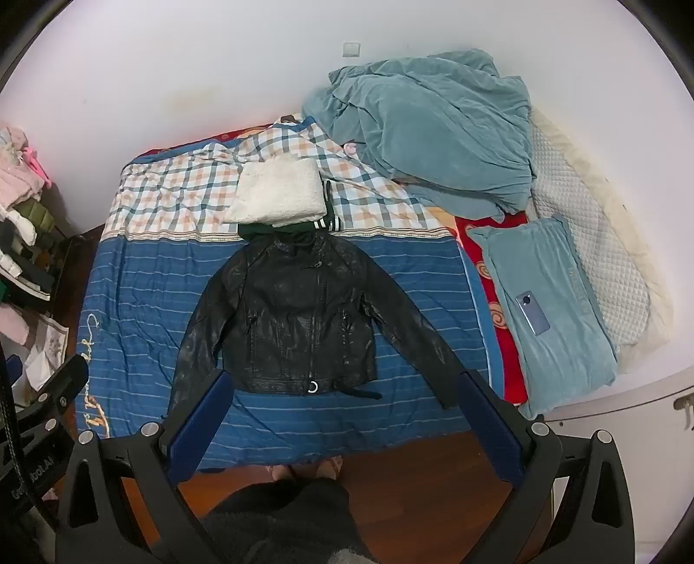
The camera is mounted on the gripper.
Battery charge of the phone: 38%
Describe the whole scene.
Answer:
A garment is spread out flat on a bed, with a folded white cloth just above it. Bunched-up bedding and a phone are to the right, and a cluttered shelf stands on the left. Someone's legs and feet are visible at the bottom, between the dark arms of a gripper.
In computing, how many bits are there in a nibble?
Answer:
Four bits
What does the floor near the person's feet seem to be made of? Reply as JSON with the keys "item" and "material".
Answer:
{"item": "floor", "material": "wood"}
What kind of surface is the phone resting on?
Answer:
The phone is resting on a soft, blue-grey piece of fabric bedding that looks like a pillow.
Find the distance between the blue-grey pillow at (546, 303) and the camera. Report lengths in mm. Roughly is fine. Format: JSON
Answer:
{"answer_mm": 693}
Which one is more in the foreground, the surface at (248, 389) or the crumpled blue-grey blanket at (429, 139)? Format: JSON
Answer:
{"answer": "surface at (248, 389)"}
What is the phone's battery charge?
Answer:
38%
